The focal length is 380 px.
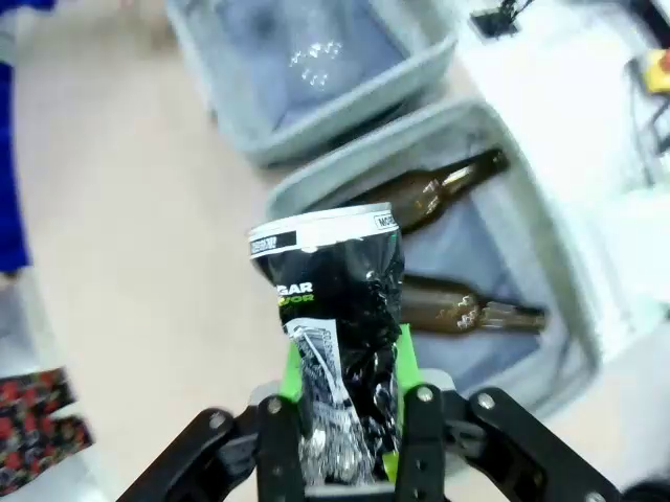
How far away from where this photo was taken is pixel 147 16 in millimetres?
403

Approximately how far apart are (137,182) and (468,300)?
36.9 cm

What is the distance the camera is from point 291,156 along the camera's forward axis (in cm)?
33.4

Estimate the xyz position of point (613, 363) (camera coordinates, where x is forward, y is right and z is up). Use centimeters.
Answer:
(46.0, 43.2, -16.6)

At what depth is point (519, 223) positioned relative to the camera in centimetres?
35.1

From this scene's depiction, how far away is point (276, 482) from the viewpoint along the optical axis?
3.12 inches

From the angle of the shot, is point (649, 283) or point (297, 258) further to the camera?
point (649, 283)

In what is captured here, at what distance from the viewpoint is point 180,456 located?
0.087 metres

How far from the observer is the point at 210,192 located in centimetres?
38.1

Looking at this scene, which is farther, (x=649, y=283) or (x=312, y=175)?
(x=649, y=283)

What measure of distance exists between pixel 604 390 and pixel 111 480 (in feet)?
2.324

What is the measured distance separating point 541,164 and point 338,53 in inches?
13.33

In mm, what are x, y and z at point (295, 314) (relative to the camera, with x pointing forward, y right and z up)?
(123, -13, -19)

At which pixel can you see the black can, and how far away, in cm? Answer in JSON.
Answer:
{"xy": [341, 345], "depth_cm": 12.3}

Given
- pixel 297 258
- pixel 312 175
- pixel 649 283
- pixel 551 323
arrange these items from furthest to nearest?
pixel 649 283 > pixel 551 323 > pixel 312 175 > pixel 297 258

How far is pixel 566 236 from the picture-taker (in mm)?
285

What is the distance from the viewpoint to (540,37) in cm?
50.5

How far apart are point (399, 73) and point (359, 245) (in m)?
0.222
